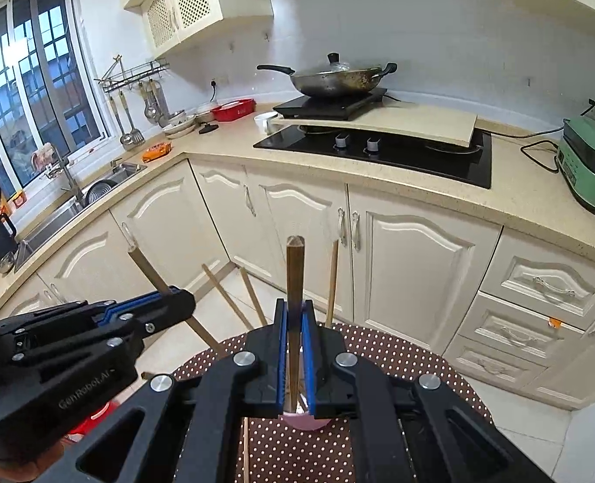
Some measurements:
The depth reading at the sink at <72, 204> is 101.5 centimetres.
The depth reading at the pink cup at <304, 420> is 24.4 centimetres.
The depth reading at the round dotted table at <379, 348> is 36.5 centimetres.
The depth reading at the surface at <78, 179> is 110.4 centimetres.
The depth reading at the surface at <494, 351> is 63.1 centimetres.
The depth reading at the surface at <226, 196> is 107.3 centimetres.
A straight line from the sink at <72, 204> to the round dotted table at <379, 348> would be 148.3 centimetres long.
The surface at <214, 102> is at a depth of 154.3 centimetres.
